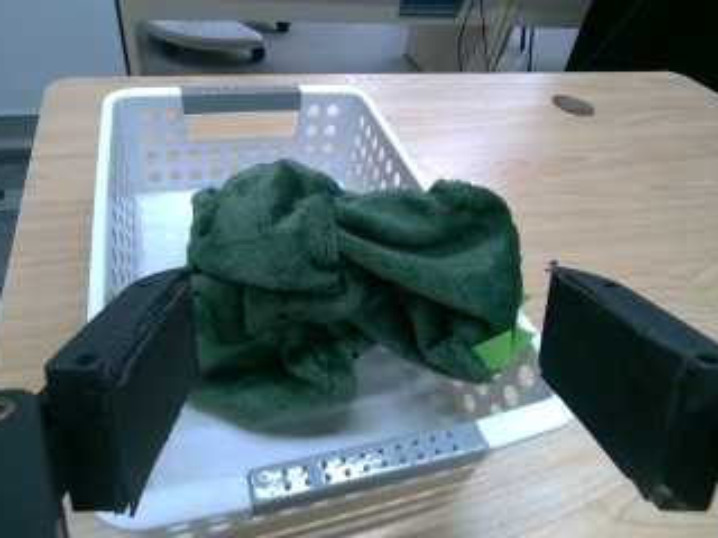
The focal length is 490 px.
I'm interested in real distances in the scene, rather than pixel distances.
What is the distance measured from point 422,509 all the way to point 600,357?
166 millimetres

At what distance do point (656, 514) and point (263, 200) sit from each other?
23.5cm

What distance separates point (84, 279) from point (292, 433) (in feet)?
0.52

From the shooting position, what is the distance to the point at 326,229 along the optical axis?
0.656 feet

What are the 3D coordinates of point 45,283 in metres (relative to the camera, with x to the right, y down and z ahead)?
(-0.183, 0.009, 0.270)

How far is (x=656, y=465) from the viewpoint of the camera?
75 millimetres

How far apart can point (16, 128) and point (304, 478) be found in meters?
1.54

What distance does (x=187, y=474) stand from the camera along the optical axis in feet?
0.69

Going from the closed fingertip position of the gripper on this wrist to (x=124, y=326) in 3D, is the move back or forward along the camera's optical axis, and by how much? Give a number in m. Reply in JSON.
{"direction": "back", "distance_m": 0.042}

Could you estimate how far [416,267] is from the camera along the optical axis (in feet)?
0.68

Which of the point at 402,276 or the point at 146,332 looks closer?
the point at 146,332

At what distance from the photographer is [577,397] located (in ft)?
0.30

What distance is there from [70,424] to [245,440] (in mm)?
177

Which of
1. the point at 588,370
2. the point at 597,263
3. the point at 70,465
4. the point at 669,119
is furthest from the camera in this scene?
the point at 669,119

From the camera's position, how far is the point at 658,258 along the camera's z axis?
0.39 metres

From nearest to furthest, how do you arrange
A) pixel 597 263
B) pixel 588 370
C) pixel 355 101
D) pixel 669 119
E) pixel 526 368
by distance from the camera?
pixel 588 370
pixel 526 368
pixel 355 101
pixel 597 263
pixel 669 119

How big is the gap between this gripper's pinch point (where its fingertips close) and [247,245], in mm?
93

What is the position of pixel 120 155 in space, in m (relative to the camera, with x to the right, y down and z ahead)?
(-0.142, -0.067, 0.278)

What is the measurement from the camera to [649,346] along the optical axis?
0.248ft

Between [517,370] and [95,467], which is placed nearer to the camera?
[95,467]

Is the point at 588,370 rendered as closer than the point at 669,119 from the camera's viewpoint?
Yes

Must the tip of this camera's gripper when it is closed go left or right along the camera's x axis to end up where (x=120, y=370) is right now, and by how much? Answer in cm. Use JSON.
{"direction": "left", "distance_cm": 3.4}

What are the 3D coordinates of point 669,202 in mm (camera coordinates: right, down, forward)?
(273, -59, 453)

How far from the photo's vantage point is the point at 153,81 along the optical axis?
0.46 meters

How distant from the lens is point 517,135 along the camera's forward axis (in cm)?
49.6

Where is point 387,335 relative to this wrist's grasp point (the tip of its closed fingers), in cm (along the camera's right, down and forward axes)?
(1.2, 2.3, 11.5)

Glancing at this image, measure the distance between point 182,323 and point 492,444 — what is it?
122mm
